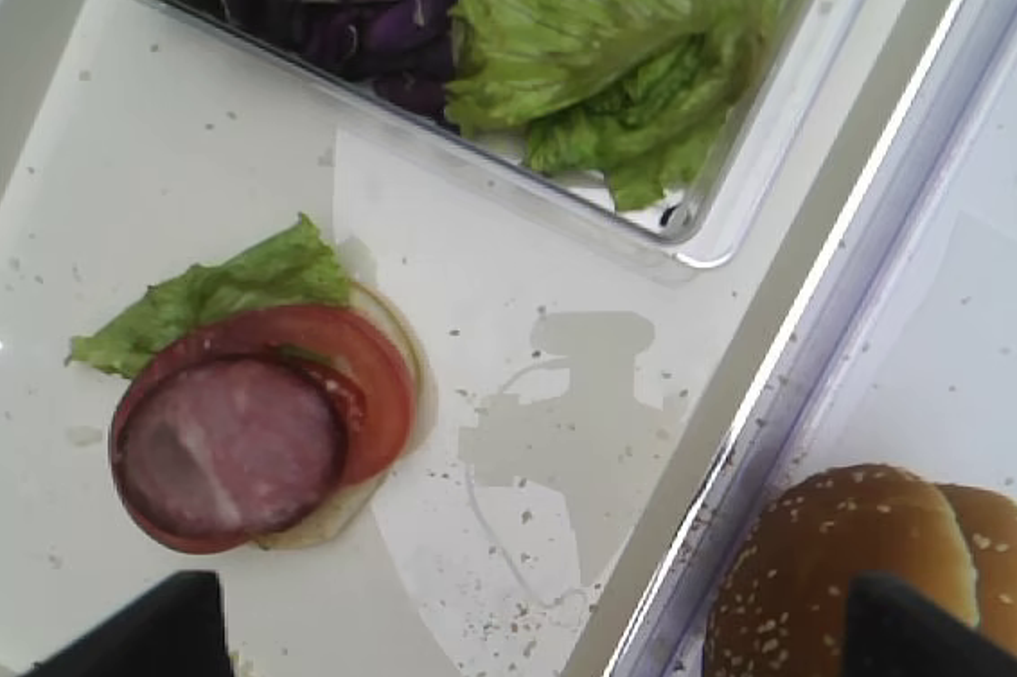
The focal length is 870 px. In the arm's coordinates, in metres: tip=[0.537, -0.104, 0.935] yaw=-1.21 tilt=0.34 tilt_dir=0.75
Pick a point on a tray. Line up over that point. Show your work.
Tray: pixel (937, 349)
Going straight down, the gripper lands at: (598, 468)
Gap right in the image ≈ 0.103 m
Gap up in the image ≈ 0.039 m
Image right, in the arm's axes = (cos(yaw), sin(yaw)) = (cos(-1.21), sin(-1.21)) = (0.353, -0.936)
Image up, in the arm's axes = (-sin(yaw), cos(yaw)) = (0.936, 0.353)
Move = gap right · image right + gap up · image up = 0.103 · (0.353, -0.936) + 0.039 · (0.936, 0.353) = (0.073, -0.083) m
Goal = tip + move = (0.537, -0.104) + (0.073, -0.083) = (0.610, -0.187) m
Distance to move = √(0.073² + (-0.083)²) = 0.111 m
Already lined up (within 0.02 m)? 0.111 ≥ 0.02, so no
